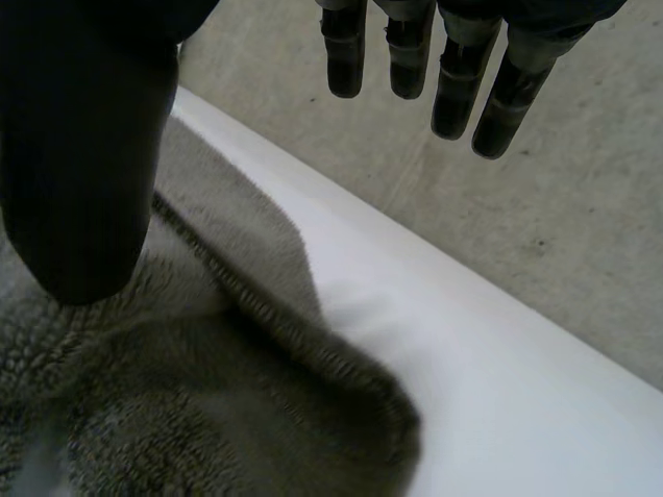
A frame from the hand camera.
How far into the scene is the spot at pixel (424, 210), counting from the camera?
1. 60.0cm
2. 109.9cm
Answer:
1.
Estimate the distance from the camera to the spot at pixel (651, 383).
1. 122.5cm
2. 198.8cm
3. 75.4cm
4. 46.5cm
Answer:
4.
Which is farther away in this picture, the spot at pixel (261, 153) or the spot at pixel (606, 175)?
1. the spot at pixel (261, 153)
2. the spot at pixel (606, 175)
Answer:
1.
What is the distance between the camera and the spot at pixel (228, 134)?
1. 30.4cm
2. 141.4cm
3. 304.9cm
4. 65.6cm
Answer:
4.
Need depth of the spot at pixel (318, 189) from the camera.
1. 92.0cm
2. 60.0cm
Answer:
2.
